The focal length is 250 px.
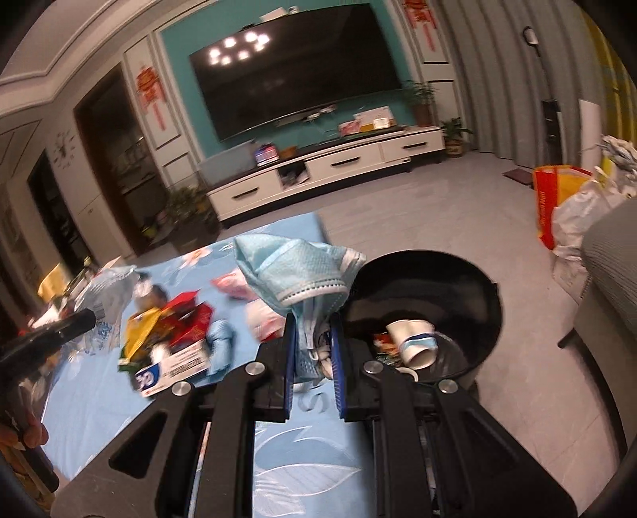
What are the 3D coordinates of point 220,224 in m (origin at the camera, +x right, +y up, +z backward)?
(-0.820, 0.299, -1.999)

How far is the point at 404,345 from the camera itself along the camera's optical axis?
0.373m

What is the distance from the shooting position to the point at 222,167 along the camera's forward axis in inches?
71.21

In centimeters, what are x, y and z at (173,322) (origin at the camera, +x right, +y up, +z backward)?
(-21.2, -9.4, -31.5)

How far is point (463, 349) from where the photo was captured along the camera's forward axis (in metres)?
0.341

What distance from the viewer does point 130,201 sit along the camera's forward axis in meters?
2.538

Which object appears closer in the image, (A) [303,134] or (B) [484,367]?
(B) [484,367]

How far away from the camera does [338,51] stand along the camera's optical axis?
1.482 meters

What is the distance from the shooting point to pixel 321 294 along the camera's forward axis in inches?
3.81

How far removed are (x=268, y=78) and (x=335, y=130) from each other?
737 millimetres

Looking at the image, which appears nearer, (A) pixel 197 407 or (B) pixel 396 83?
(A) pixel 197 407

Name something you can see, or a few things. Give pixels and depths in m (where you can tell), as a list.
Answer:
- toothpaste box [175,367]: 0.276 m
- black trash bin [470,287]: 0.301 m
- crumpled blue face mask [295,271]: 0.100 m
- grey sofa [613,255]
- paper cup [414,343]: 0.367 m

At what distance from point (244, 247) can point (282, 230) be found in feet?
1.517

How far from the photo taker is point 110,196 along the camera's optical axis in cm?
208.5

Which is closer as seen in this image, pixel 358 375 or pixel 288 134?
pixel 358 375

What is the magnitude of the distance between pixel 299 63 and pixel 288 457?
7.351ft

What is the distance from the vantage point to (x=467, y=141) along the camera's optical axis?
6.274ft

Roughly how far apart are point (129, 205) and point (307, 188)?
2390 millimetres
